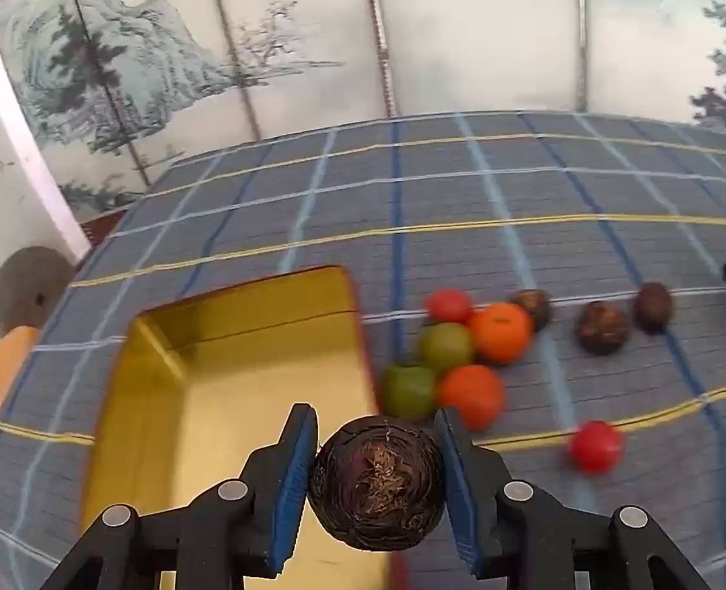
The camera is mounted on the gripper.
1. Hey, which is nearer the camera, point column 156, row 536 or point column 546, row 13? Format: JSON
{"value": "point column 156, row 536"}
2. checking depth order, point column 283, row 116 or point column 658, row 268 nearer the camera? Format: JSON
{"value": "point column 658, row 268"}
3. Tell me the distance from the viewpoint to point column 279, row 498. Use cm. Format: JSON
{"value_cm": 7.5}
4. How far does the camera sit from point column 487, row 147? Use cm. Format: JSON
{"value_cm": 48.8}
